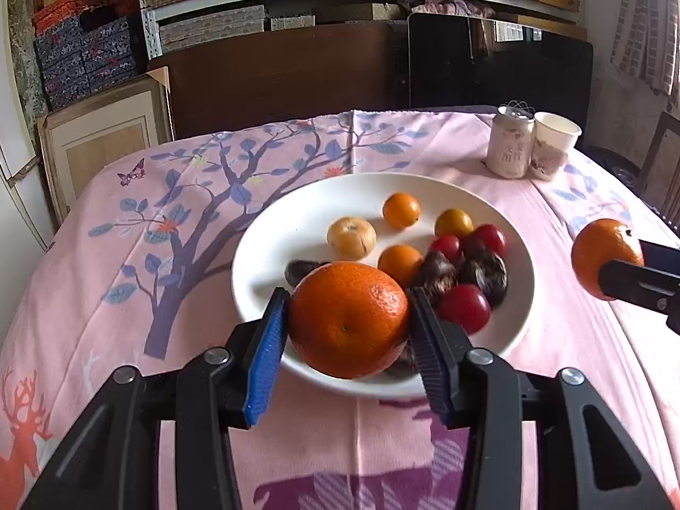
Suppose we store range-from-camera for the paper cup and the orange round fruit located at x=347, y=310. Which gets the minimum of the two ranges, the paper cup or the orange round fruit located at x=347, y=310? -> the orange round fruit
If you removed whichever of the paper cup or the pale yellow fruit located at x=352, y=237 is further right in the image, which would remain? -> the pale yellow fruit
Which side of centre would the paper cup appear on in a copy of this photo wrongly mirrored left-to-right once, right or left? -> left
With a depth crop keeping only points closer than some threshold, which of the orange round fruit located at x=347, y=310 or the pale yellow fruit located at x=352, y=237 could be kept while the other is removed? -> the orange round fruit
